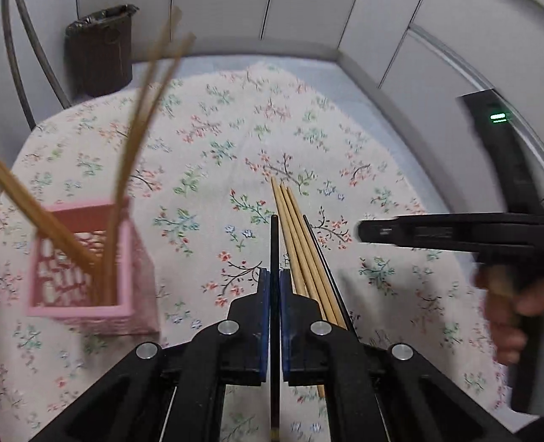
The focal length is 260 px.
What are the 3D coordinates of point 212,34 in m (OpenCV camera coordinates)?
(-0.260, -0.797, 0.884)

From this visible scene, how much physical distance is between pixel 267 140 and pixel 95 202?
237mm

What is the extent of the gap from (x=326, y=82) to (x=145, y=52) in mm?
812

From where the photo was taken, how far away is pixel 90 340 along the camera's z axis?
174mm

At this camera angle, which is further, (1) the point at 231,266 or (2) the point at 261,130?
(2) the point at 261,130

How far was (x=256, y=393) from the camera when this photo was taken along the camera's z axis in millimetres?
185

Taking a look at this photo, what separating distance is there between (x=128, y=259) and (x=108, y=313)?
3.3cm

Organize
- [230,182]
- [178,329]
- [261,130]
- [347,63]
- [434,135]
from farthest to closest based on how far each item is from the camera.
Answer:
[347,63], [434,135], [261,130], [230,182], [178,329]

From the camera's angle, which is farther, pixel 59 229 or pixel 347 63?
pixel 347 63

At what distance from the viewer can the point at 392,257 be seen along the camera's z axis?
279 mm

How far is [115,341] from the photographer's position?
0.595 ft

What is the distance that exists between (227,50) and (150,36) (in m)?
0.359

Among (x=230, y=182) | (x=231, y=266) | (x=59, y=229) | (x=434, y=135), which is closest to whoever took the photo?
(x=59, y=229)

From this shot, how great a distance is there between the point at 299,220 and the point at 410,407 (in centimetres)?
24.1

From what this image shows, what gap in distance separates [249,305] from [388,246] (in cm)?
24.0

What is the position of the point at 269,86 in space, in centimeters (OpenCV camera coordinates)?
(-0.4, -22.3, 39.1)

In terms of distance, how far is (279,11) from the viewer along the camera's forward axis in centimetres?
85.7

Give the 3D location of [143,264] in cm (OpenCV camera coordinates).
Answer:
(-9.9, 3.4, 18.1)

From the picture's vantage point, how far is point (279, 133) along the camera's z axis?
1.120 ft

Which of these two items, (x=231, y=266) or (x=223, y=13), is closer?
(x=231, y=266)

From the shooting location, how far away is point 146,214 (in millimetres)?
248

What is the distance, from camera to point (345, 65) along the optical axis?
1090mm

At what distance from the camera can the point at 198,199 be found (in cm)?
27.0
